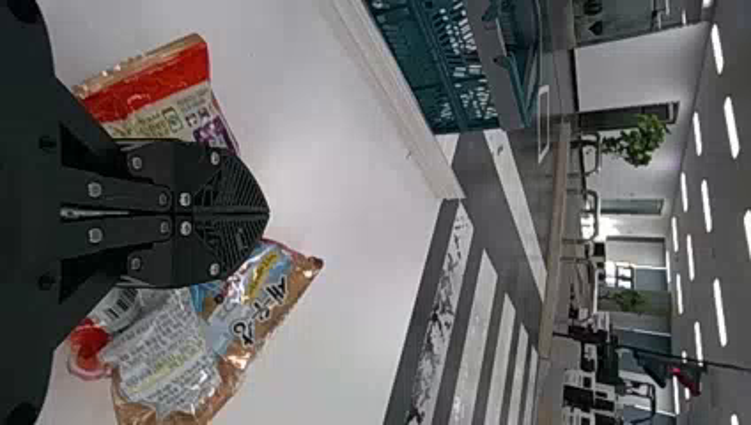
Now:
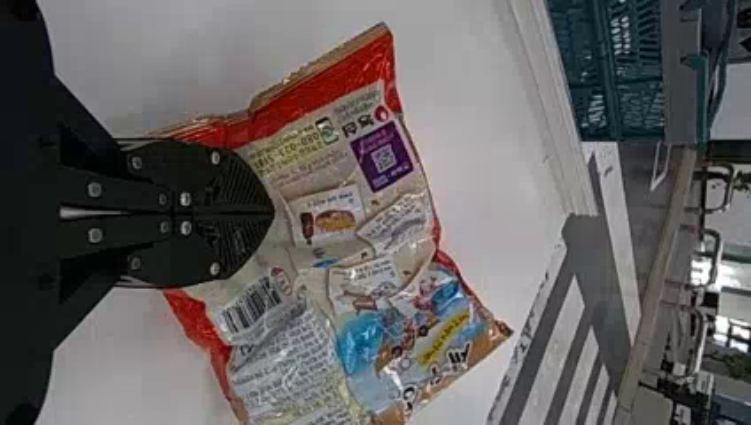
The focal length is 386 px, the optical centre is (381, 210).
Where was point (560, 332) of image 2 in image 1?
[479, 304]
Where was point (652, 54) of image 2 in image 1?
[474, 56]
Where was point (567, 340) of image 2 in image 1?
[486, 311]
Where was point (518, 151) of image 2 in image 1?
[374, 153]
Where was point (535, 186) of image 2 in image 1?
[399, 181]
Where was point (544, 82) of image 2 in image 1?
[390, 87]
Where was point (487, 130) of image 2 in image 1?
[338, 138]
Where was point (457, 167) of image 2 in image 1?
[311, 177]
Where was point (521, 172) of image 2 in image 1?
[382, 171]
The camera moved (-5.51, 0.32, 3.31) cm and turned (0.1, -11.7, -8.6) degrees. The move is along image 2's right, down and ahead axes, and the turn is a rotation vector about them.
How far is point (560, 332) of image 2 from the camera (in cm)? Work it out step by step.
In image 1: (479, 304)
Lens distortion: small
Without the rotation = (479, 304) rotated by (-0.1, 11.7, 8.6) degrees = (552, 332)
Disparity in x = 552 - 560 = -8 px, too small to triangulate
Estimated depth ~ 285.0 cm
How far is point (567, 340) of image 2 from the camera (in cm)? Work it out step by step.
In image 1: (486, 311)
Lens distortion: small
Without the rotation = (486, 311) rotated by (-0.1, 11.7, 8.6) degrees = (558, 341)
Disparity in x = 558 - 567 = -9 px, too small to triangulate
Estimated depth ~ 298.3 cm
